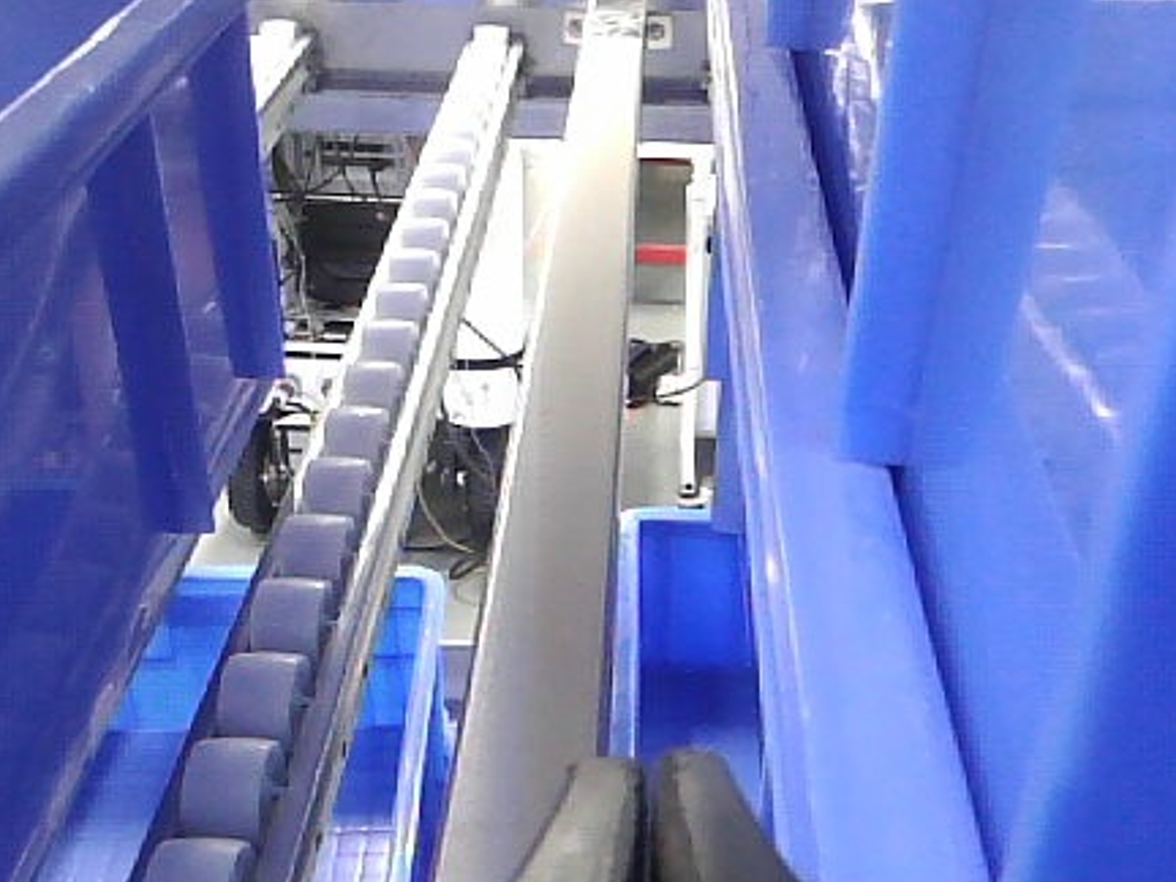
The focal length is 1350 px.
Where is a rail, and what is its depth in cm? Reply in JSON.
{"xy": [562, 453], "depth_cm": 51.4}
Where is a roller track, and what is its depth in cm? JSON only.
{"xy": [292, 646], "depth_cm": 43.6}
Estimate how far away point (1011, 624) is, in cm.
19.5
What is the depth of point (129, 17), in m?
0.326
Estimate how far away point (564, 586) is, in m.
0.450
